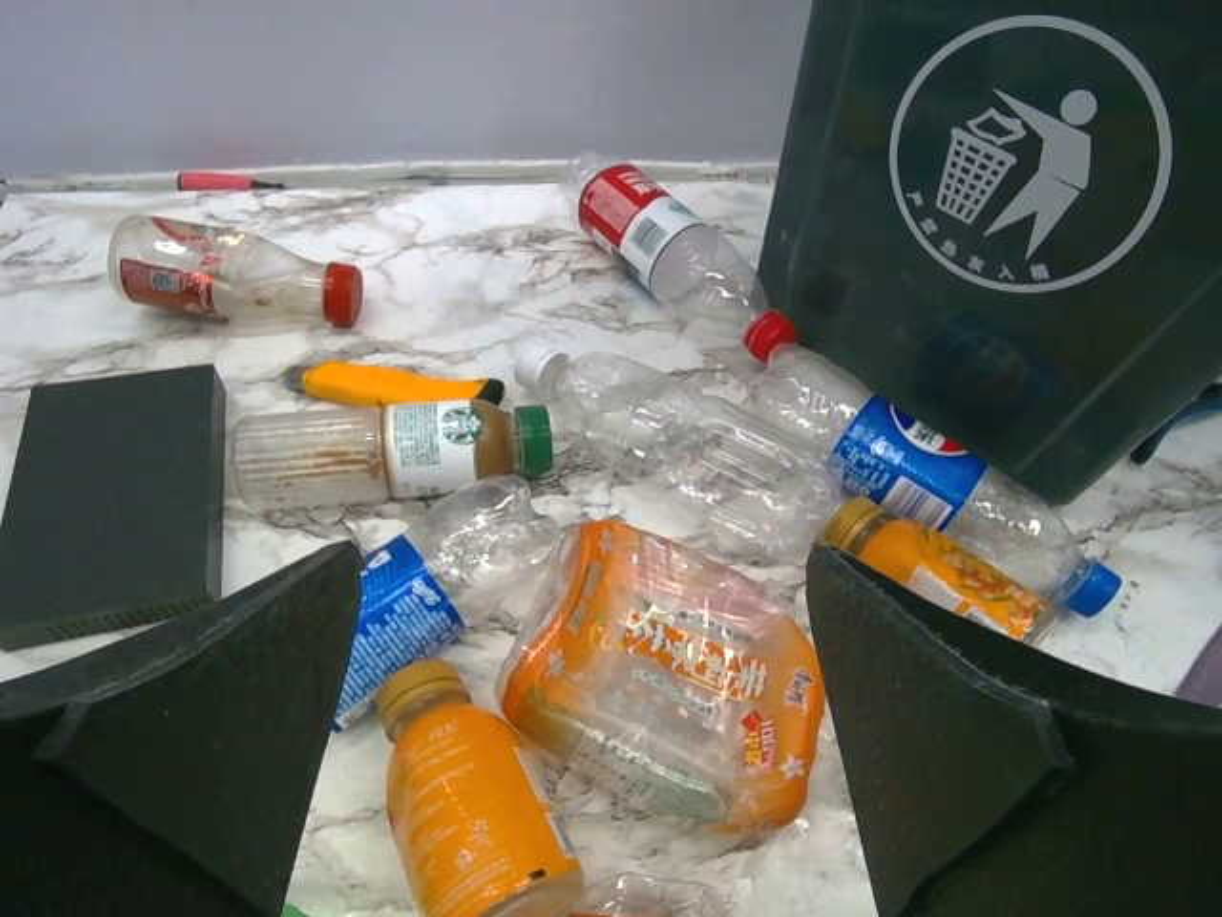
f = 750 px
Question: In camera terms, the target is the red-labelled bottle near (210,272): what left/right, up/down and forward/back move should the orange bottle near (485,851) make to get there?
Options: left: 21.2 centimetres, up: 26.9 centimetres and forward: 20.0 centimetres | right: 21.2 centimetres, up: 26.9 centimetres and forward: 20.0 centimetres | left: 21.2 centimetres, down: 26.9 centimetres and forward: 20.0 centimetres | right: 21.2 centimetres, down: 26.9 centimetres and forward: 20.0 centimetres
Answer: left: 21.2 centimetres, up: 26.9 centimetres and forward: 20.0 centimetres

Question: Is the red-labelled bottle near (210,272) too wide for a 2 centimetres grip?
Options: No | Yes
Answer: Yes

